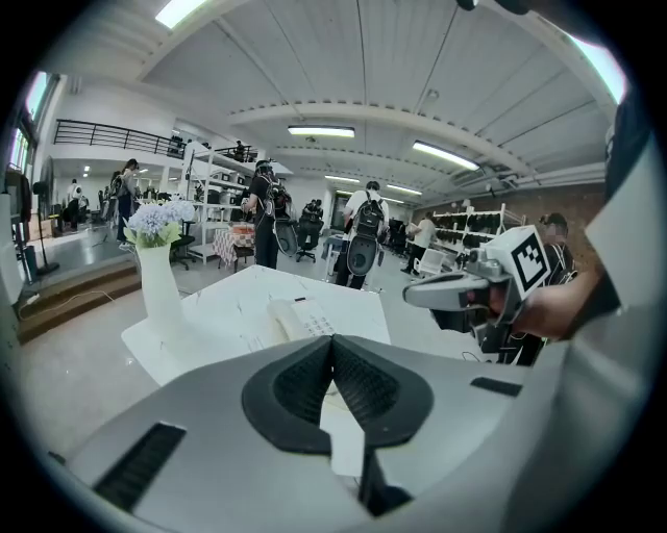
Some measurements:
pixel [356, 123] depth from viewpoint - 7 feet.
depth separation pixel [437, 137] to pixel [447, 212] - 6 feet.
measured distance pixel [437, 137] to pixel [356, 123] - 5 feet.
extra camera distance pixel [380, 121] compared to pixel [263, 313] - 5 feet.
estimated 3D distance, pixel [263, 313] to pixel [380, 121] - 10 feet.
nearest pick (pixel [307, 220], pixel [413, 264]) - Pixel [307, 220].
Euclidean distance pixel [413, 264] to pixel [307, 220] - 9 feet.
